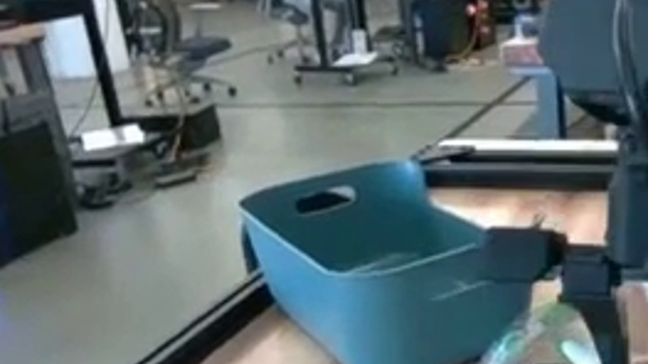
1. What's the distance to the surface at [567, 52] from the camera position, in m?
The depth is 0.318 meters.
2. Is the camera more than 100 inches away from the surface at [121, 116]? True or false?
true
